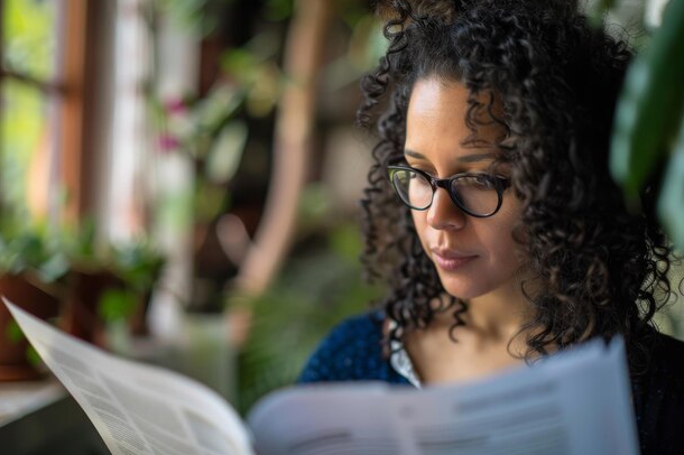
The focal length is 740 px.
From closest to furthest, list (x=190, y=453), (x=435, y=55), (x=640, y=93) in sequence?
1. (x=640, y=93)
2. (x=190, y=453)
3. (x=435, y=55)

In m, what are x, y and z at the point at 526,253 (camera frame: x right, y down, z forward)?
(0.23, 0.03, 0.93)

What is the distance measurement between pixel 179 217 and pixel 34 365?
1234 mm

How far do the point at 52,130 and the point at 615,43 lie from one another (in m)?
1.46

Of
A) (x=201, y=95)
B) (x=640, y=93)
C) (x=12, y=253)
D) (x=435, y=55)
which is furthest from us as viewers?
(x=201, y=95)

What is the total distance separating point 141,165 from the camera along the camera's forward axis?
224cm

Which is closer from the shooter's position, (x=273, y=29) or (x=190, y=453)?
(x=190, y=453)

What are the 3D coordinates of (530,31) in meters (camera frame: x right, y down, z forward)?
(0.23, -0.24, 0.91)

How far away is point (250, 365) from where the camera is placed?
8.09ft

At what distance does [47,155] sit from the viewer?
191 cm

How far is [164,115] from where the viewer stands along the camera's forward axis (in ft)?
7.77

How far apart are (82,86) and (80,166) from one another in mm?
216

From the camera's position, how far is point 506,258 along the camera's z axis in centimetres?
94

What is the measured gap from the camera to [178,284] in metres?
2.80

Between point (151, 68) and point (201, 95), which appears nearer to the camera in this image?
point (151, 68)

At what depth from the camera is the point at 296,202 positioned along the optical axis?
8.64 feet

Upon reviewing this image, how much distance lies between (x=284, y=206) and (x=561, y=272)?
183cm

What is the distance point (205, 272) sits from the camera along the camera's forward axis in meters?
3.32

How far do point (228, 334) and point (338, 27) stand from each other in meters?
2.22

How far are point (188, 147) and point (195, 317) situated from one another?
58cm

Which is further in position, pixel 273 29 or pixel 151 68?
pixel 273 29

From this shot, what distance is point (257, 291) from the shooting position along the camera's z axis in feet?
8.38

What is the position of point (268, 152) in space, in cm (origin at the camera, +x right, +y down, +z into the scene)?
(-39, -39, 393)
